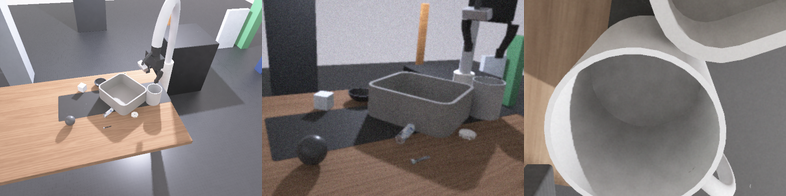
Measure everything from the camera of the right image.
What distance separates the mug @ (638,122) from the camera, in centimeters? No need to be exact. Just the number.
28

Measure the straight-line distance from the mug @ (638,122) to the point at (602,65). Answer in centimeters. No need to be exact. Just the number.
5

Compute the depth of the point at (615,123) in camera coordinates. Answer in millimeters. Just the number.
273

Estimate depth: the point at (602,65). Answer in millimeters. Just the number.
266

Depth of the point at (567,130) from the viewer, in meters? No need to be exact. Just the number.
0.21

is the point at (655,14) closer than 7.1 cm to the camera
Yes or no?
No.

